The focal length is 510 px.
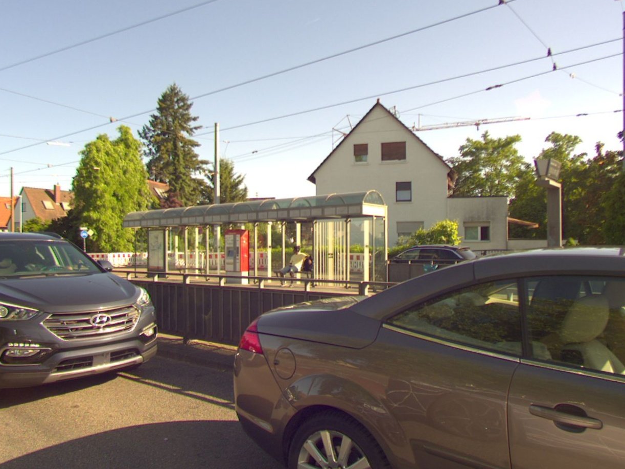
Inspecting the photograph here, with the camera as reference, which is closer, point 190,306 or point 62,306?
point 62,306

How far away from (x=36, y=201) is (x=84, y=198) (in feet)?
103

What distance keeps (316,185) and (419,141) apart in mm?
7791

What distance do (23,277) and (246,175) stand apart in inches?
2360

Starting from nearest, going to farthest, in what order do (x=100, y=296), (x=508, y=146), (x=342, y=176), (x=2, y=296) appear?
1. (x=2, y=296)
2. (x=100, y=296)
3. (x=342, y=176)
4. (x=508, y=146)

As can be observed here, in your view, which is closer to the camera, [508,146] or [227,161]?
[508,146]

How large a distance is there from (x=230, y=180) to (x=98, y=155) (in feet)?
70.0

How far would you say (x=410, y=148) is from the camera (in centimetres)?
3626

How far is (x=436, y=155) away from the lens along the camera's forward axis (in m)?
35.7

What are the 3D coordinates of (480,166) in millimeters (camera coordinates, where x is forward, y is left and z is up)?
(55119, -17554, 6931)

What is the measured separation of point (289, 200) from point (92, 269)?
10.9 meters

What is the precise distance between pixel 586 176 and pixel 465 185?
14.7m

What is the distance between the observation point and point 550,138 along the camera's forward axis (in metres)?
45.2

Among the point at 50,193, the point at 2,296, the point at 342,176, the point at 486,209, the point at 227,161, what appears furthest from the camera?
the point at 50,193

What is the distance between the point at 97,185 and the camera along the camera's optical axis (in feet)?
145

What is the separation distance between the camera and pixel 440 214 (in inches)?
1406

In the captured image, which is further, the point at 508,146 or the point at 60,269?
the point at 508,146

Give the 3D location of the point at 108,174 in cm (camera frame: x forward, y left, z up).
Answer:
(4439, 1822, 523)

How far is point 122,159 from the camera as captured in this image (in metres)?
47.1

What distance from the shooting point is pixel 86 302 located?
16.0ft

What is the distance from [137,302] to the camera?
540cm

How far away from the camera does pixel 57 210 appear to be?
7120cm

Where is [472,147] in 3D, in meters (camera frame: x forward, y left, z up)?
(57.97, -17.71, 9.45)
